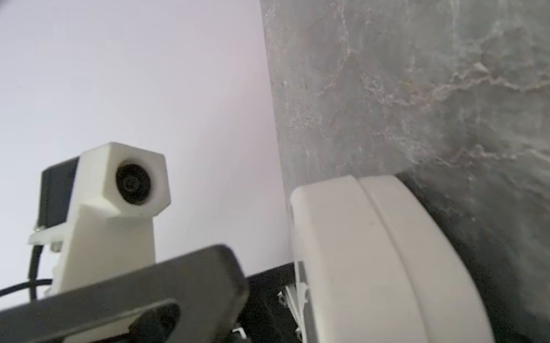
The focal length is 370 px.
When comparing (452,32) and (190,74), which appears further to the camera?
(190,74)

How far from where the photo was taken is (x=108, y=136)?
398mm

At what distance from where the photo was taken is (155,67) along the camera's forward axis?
1.258 feet

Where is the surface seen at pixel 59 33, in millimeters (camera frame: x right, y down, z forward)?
(-173, -111, 365)

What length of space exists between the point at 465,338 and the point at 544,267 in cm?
2.4

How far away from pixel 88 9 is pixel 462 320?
1.243 feet

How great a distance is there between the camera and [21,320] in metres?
0.120

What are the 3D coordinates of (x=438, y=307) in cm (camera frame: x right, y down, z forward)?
(3.9, 3.0, 8.3)

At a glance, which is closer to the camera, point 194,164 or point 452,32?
point 452,32

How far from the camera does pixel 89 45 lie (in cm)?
37.1

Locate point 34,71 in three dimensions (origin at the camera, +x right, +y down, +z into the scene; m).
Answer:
(-0.193, -0.081, 0.372)

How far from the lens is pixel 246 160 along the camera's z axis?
421 millimetres

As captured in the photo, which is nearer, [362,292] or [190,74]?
[362,292]

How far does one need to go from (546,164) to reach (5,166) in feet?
1.414

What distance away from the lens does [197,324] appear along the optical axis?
0.113 meters

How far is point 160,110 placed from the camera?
0.397m

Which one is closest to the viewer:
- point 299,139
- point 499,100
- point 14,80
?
point 499,100

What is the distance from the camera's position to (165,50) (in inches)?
14.94

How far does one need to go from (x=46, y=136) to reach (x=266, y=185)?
0.198 metres

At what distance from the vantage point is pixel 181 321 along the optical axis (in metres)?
0.115

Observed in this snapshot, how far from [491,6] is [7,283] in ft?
1.557

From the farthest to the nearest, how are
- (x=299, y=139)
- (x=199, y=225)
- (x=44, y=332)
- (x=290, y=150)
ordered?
(x=199, y=225), (x=290, y=150), (x=299, y=139), (x=44, y=332)
